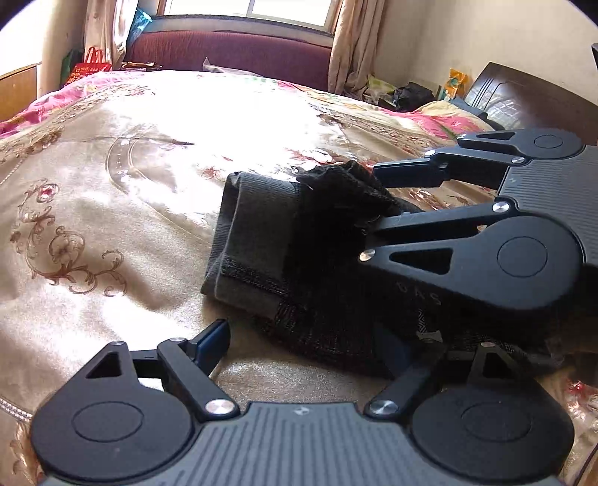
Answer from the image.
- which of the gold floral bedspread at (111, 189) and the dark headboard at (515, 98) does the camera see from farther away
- the dark headboard
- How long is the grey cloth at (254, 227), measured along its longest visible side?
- 8.2 centimeters
